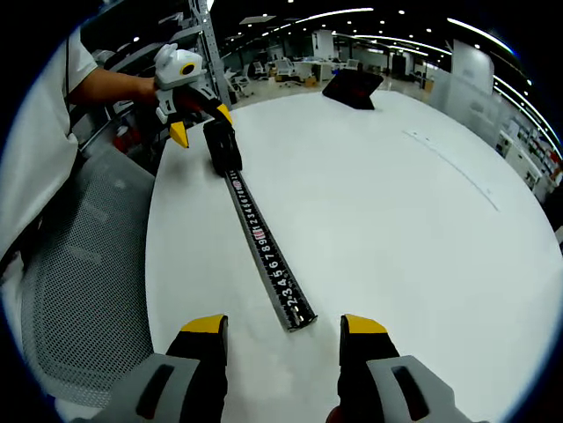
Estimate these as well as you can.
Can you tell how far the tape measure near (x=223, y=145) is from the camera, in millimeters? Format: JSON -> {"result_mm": 255}
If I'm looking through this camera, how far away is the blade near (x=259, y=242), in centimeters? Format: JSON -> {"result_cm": 18.2}
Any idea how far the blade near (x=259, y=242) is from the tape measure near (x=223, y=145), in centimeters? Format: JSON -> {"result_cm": 17.0}
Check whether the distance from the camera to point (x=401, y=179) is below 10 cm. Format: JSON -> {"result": false}
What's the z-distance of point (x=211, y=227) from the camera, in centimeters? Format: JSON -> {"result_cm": 22.0}
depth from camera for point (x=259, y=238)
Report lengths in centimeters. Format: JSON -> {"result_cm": 18.6}
